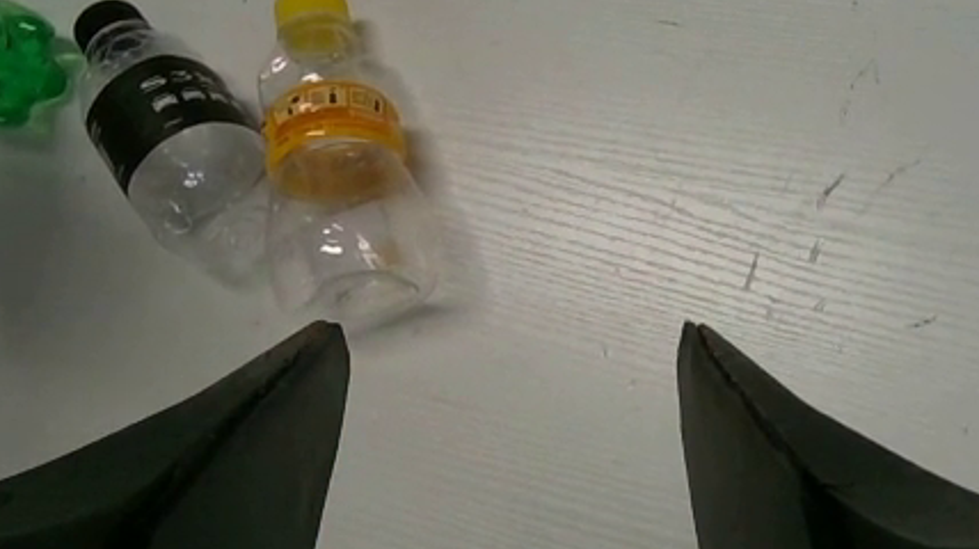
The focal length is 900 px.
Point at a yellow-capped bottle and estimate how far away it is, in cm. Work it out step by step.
Position in the image: (353, 229)
Endpoints: (266, 155), (406, 149)
Span in the image = sqrt((406 - 266)^2 + (155 - 149)^2) = 140 px
Physical span: about 5.4 cm
Depth = focal length * physical span / span in the image = 900 * 5.4 / 140 = 34.7 cm
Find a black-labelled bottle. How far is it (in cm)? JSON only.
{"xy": [179, 140], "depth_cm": 35.9}
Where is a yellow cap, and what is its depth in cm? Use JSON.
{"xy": [303, 1], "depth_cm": 38.3}
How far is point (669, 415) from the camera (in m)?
0.342
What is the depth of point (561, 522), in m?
0.345
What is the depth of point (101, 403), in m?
0.413
